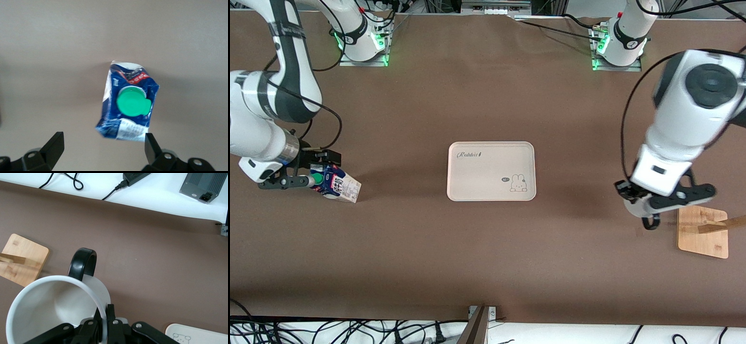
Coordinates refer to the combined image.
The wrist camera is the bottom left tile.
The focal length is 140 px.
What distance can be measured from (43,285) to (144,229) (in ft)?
1.445

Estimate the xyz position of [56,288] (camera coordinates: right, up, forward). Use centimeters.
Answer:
(-7.2, -3.4, 16.8)

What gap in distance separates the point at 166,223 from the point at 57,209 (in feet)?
1.382

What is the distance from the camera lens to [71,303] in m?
0.187

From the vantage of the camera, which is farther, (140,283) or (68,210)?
(68,210)

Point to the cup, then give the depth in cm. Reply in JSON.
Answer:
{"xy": [53, 308], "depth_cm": 17.9}

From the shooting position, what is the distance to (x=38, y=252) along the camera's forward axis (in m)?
0.504

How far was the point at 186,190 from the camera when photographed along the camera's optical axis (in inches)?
20.15

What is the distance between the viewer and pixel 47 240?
51.6 cm

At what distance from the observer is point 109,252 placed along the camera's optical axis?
1.654ft

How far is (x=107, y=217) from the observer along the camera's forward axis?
0.522 m

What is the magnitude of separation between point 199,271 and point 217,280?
0.232 ft

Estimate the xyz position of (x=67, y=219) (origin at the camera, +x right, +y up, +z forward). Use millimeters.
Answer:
(-181, 154, 524)

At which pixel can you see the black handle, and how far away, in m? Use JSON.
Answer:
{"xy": [82, 262], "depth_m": 0.141}

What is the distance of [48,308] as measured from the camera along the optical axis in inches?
6.75

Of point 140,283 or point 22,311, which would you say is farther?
point 140,283

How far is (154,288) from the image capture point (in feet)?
1.589

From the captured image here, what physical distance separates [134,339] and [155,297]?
40.2 cm

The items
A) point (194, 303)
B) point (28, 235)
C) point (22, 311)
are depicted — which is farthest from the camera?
point (28, 235)
